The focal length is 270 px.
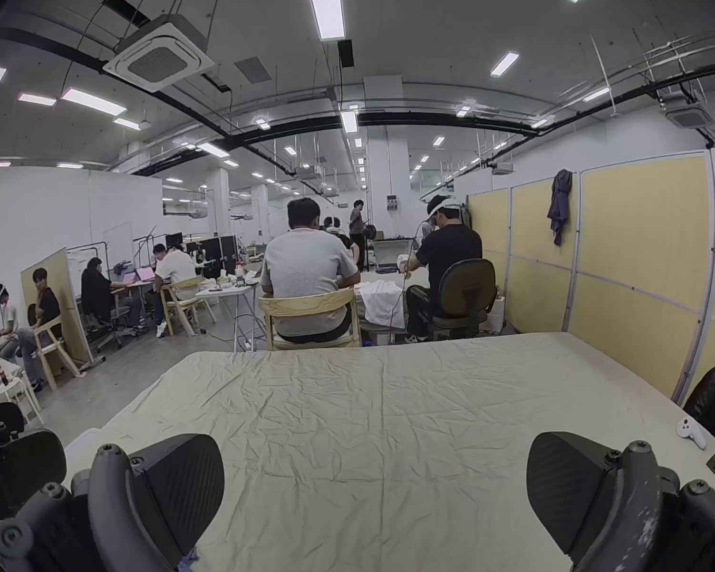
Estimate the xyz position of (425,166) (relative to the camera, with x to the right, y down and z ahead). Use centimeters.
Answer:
(199.6, -365.2, 753.6)

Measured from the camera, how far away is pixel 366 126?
20.424ft

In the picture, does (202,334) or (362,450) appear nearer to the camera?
(362,450)

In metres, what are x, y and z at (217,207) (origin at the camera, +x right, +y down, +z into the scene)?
(-4.367, -2.482, 7.556)

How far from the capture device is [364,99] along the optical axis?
5.679m

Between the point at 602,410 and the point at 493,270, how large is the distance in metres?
1.142

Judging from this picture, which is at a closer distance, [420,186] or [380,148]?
[380,148]

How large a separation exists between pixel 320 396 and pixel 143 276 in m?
3.601

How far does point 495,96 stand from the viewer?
567.0 cm

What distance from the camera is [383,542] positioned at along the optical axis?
1.109 feet

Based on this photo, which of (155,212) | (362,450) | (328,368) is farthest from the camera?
(155,212)

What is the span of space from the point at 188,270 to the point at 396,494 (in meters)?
3.500

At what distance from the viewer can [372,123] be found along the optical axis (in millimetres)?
5592

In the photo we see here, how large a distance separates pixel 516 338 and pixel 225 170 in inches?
360.49

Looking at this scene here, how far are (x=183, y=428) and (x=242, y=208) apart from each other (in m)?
8.615

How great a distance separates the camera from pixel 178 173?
22.762ft

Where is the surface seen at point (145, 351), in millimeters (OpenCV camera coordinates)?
(-2541, 720, 2511)

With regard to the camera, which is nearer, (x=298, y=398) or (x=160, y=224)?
(x=298, y=398)

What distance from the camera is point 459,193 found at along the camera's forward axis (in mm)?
3559

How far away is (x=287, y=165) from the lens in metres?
8.000

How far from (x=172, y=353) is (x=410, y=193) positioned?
238.26 inches

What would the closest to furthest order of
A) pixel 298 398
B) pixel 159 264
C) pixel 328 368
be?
1. pixel 298 398
2. pixel 328 368
3. pixel 159 264

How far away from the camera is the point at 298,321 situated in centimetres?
135.1
